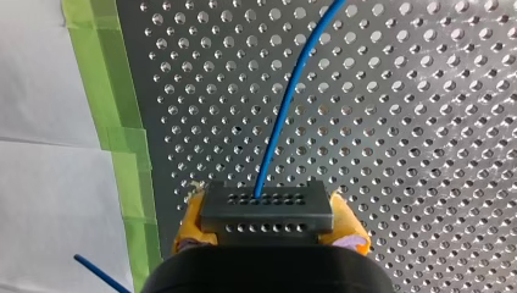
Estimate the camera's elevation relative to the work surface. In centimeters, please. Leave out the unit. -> 29.9
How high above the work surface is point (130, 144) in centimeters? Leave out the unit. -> 0.0
